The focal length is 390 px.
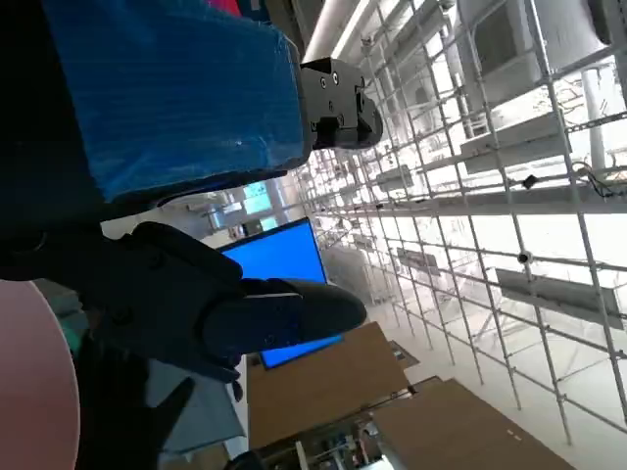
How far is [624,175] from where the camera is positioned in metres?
2.257

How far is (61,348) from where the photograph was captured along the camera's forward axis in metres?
0.325

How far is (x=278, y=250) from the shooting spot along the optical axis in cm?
135.0

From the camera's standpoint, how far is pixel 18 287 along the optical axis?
29.9 centimetres

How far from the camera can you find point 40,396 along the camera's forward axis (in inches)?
12.25
